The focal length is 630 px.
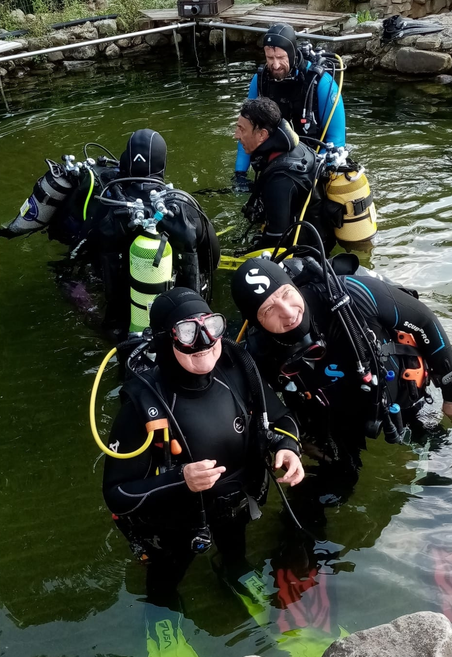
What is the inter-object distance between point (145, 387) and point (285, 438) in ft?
2.02

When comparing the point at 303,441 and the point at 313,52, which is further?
the point at 313,52

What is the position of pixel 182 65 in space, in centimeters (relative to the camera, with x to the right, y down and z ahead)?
(-81, -498, 1166)

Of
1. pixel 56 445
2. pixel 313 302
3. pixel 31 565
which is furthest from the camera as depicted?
pixel 56 445

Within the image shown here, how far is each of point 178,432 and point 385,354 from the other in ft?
3.39

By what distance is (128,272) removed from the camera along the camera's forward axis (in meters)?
3.82

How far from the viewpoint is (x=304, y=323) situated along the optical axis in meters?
2.58

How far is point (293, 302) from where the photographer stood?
256 centimetres

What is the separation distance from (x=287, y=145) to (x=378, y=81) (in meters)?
6.26

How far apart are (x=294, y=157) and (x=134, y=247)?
4.35 ft

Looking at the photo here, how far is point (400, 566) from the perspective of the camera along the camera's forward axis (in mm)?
3156

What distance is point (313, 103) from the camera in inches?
198

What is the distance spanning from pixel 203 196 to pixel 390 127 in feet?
9.35

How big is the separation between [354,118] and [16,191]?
4.42 meters

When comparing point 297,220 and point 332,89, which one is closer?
point 297,220

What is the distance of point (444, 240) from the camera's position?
5605 millimetres

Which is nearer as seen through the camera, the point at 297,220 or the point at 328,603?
the point at 328,603

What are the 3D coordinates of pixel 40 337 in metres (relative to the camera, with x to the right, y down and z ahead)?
(-1.49, 0.07, 5.06)

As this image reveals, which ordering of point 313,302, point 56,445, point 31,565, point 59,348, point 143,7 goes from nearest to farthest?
1. point 313,302
2. point 31,565
3. point 56,445
4. point 59,348
5. point 143,7

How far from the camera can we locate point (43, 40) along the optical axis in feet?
39.2

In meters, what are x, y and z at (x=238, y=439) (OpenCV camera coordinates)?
(0.05, 0.45, 2.56)

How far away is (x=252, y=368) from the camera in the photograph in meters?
2.64

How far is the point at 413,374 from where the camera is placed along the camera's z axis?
299 centimetres
